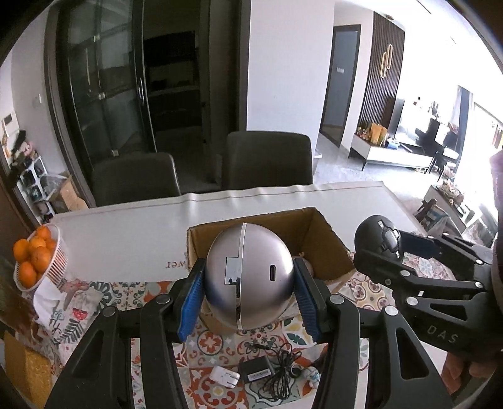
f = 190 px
Of the cardboard box @ (304, 230) and the round silver case @ (248, 277), the one with the larger depth is the cardboard box.
The real width of the round silver case @ (248, 277) is roughly 4.9 centimeters.
